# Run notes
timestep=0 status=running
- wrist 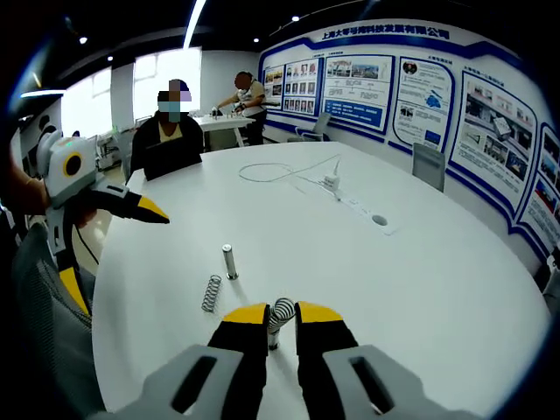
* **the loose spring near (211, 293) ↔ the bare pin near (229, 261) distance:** 5.4 cm
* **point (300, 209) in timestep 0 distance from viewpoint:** 40.4 cm
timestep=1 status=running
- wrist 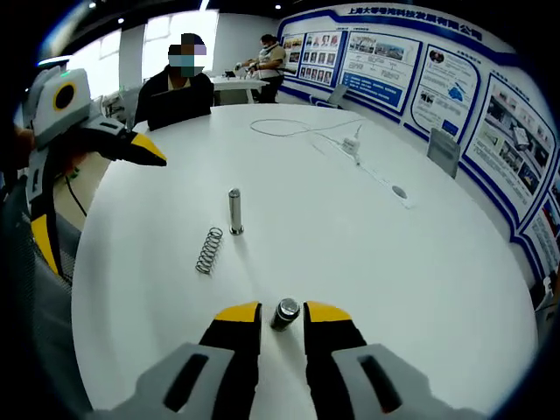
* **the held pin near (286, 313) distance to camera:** 10.3 cm
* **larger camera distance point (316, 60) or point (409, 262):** Point (316, 60)
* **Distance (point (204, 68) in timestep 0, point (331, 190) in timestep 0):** 491.7 cm
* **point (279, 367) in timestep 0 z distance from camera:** 14.8 cm
